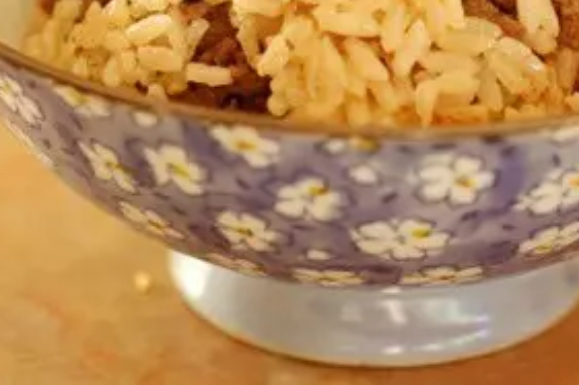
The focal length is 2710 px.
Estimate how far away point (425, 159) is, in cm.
30.8
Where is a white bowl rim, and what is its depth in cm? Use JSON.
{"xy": [415, 134], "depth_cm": 30.5}
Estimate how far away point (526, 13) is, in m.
0.335
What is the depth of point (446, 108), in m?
0.330
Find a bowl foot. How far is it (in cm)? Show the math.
Position in the image: (380, 316)
Opposite edges: (186, 303), (573, 307)
Size in pixels = sqrt((573 - 186)**2 + (307 - 303)**2) = 387 px
Physical size ~ 5.0 cm
Distance from the camera = focal length * physical size / size in pixels = 2710 * 5.0 / 387 = 35.0 cm
